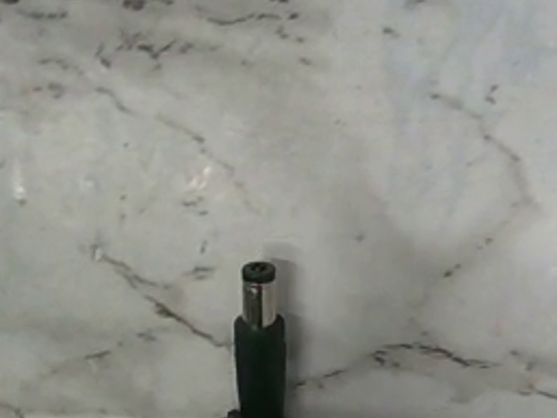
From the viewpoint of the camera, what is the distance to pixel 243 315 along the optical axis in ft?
0.450

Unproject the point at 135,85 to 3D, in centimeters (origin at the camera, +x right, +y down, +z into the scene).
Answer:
(-2.2, -1.9, 13.5)

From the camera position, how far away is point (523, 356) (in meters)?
0.135

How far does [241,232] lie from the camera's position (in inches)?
5.44

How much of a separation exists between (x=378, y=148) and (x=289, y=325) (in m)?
0.033

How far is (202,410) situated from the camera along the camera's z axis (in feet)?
0.489

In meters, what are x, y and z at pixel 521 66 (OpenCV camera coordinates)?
(0.034, -0.020, 0.123)

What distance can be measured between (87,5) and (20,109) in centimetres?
2.0

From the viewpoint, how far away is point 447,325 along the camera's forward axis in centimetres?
13.6

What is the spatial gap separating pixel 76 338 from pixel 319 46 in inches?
2.60

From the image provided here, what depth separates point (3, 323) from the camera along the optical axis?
0.152 meters

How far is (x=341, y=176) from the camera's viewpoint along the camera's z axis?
133 mm

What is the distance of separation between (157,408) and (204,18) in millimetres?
68

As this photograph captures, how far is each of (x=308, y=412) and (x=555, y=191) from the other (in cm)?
5.5

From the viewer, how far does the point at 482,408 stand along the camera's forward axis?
0.139 m

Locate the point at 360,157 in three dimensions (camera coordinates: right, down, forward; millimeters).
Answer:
(13, -8, 131)

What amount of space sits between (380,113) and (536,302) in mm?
38

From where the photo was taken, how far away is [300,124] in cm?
13.2
